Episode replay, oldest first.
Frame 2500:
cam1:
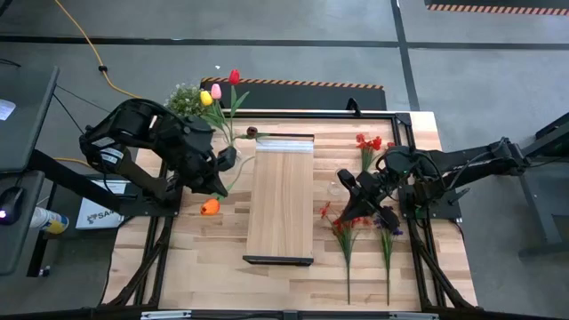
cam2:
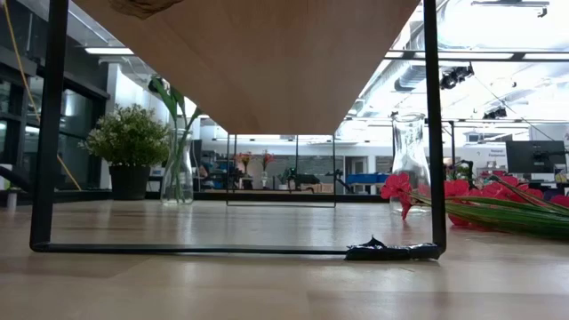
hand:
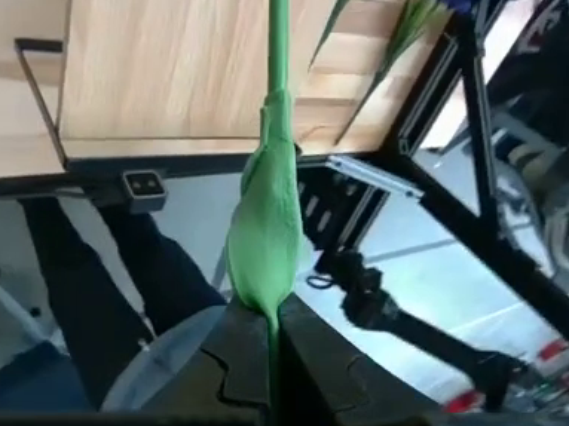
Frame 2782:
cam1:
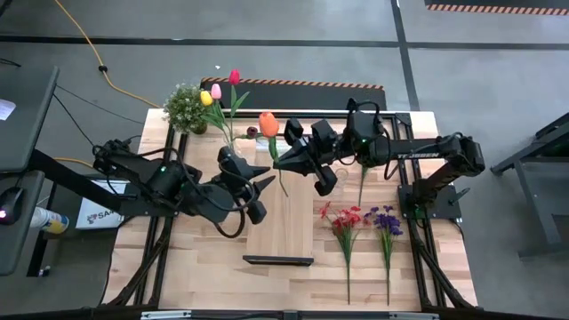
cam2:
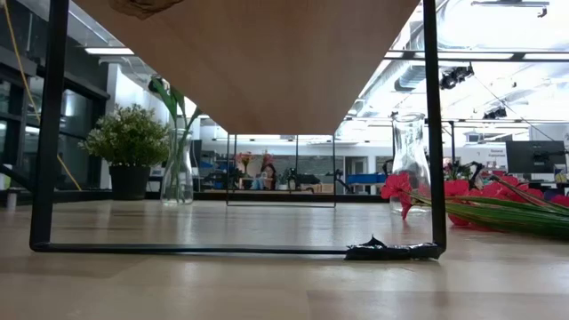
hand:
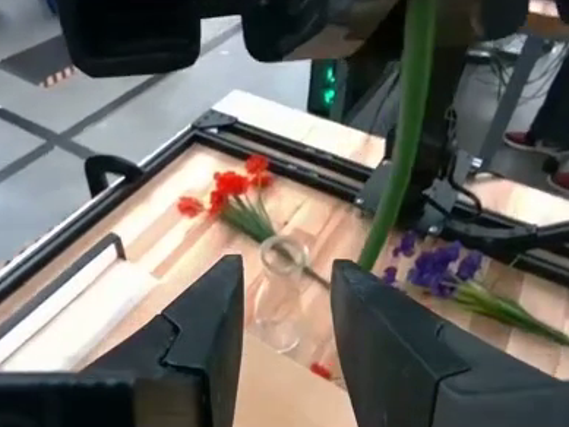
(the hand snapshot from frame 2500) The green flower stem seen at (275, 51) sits 0.112 m from the camera.
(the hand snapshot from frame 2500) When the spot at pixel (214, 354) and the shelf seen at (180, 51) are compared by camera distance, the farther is the shelf seen at (180, 51).
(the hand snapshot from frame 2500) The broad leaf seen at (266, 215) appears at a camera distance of 0.103 m.
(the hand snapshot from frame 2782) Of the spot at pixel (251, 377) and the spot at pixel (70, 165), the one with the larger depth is the spot at pixel (70, 165).
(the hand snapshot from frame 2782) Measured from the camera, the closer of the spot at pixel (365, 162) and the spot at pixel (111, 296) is the spot at pixel (111, 296).
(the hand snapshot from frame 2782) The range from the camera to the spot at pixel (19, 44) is 2.842 m.
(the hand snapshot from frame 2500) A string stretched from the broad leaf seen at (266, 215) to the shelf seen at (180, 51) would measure 0.261 m.
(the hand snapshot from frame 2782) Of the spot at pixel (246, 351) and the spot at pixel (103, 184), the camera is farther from the spot at pixel (103, 184).
